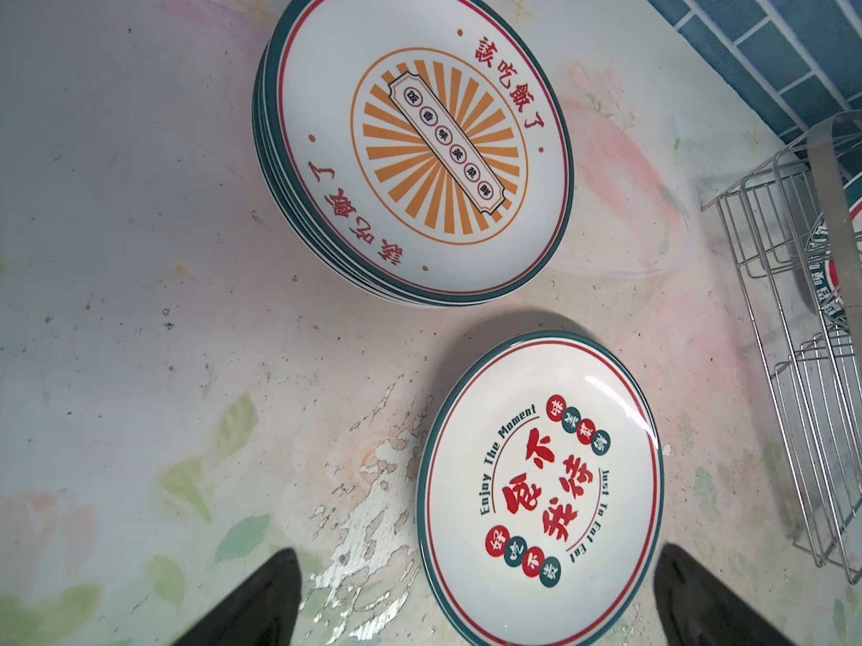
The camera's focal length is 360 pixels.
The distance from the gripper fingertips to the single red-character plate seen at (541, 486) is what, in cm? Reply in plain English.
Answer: The Euclidean distance from the gripper fingertips to the single red-character plate seen at (541, 486) is 18.1 centimetres.
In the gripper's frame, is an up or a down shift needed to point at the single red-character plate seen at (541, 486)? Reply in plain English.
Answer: In the gripper's frame, the vertical direction toward the single red-character plate seen at (541, 486) is down.
